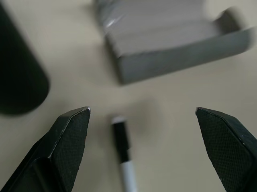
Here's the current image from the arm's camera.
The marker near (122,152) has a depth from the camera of 13 centimeters.
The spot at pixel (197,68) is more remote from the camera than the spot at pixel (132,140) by 4 centimeters.
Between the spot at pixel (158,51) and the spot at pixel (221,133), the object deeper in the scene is the spot at pixel (158,51).
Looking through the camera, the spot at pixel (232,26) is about 19 centimeters away.
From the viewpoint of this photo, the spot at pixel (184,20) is 21 centimeters away.
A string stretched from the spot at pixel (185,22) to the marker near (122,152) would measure 18 centimeters.
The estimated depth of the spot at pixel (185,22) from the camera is 21 centimeters.
